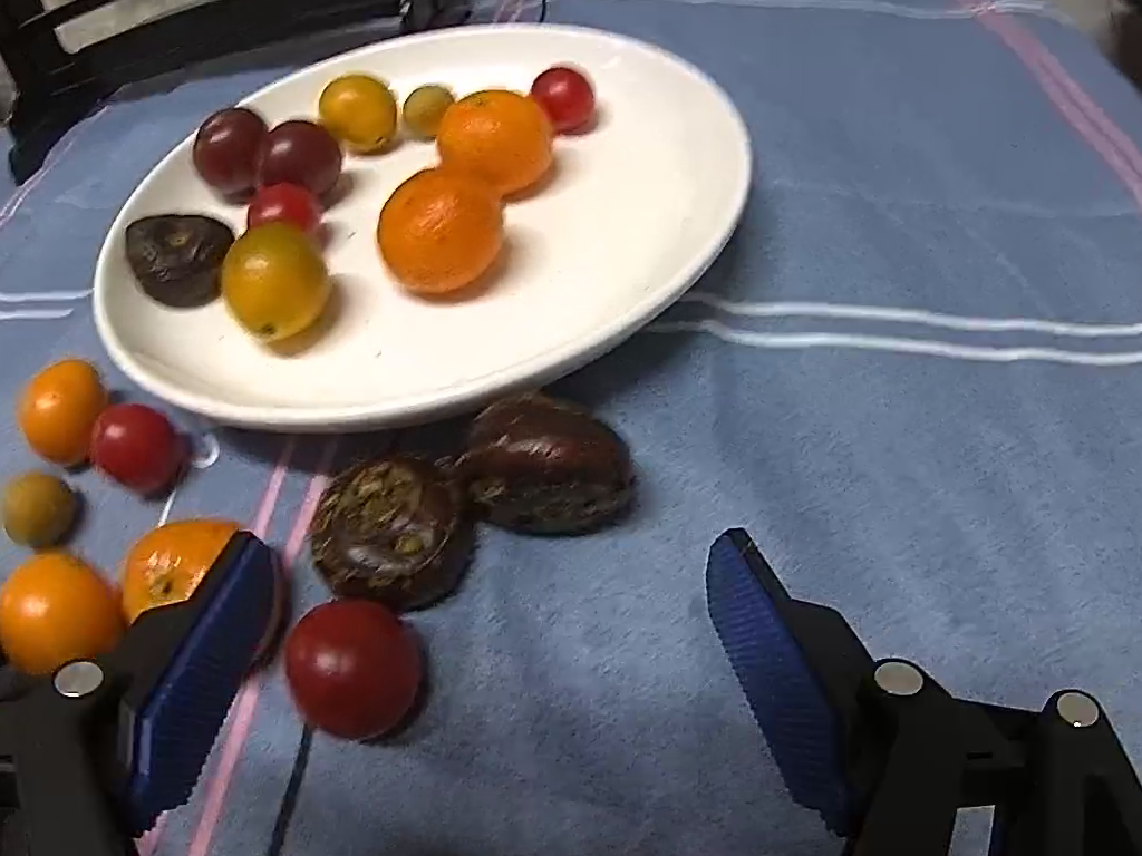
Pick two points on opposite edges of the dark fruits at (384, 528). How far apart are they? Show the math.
Actual size ~ 4.1 cm
Opposite edges: (316, 511), (471, 550)
Size in the image = sqrt((471 - 316)**2 + (550 - 511)**2) = 160 px
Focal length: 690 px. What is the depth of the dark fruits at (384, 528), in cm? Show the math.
Depth = focal length * actual size / size in the image = 690 * 4.1 / 160 = 17.7 cm
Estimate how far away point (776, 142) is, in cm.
27.5
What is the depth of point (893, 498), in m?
0.159
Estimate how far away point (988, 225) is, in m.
0.217
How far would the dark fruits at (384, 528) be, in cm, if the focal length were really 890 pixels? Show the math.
Depth = focal length * actual size / size in the image = 890 * 4.1 / 160 = 22.8 cm
